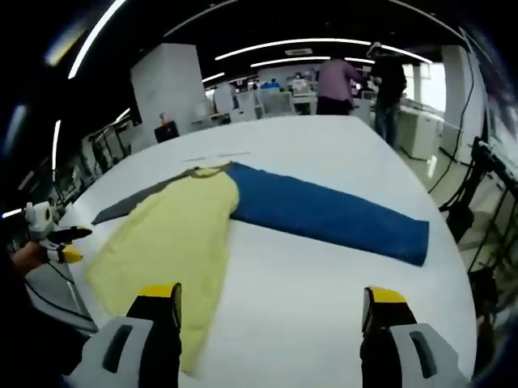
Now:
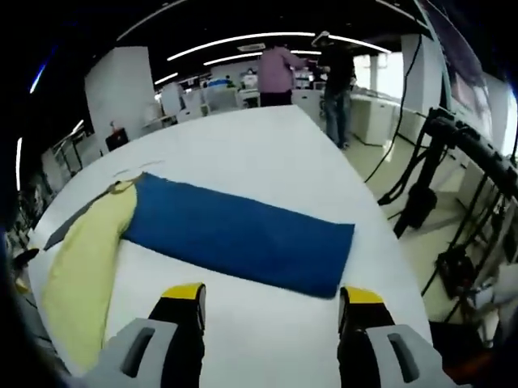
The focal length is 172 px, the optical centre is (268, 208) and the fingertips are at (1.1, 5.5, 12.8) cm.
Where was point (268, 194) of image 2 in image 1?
[353, 190]
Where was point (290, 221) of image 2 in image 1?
[378, 212]
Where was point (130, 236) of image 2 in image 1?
[243, 217]
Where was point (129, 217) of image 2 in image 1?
[235, 200]
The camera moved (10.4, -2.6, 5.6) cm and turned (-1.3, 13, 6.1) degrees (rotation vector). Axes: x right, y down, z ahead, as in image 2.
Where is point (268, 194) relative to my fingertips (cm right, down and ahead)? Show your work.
In image 1: (353, 190)
Lens distortion: too large to triangulate
Depth ≈ 23.6 cm
Right of the camera = (x - centre x) · depth / focal length = (268 - 268) · 23.6 / 172 = 0.0 cm
Down from the camera = (y - centre y) · depth / focal length = (194 - 208) · 23.6 / 172 = -1.9 cm
Offset = (right, down, depth) - fingertips = (0.0, -1.9, 23.6) - (1.1, 5.5, 12.8) = (-1.1, -7.4, 10.8) cm
Would closing now pinch that exact spot? no
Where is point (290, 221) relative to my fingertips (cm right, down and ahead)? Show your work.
In image 1: (378, 212)
Lens distortion: too large to triangulate
Depth ≈ 18.9 cm
Right of the camera = (x - centre x) · depth / focal length = (290 - 268) · 18.9 / 172 = 2.4 cm
Down from the camera = (y - centre y) · depth / focal length = (221 - 208) · 18.9 / 172 = 1.4 cm
Offset = (right, down, depth) - fingertips = (2.4, 1.4, 18.9) - (1.1, 5.5, 12.8) = (1.3, -4.1, 6.1) cm
Would closing now pinch that exact spot? no
